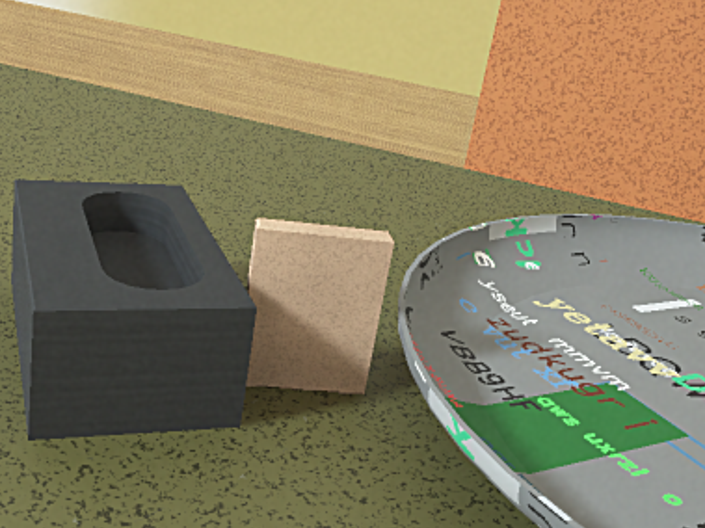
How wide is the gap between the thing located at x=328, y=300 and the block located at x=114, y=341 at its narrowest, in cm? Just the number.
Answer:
0.4
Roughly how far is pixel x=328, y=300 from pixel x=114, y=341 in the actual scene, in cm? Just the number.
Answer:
6.4
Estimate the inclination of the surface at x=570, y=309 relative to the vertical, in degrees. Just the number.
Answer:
90
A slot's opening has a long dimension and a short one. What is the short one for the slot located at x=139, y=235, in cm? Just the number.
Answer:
2.7
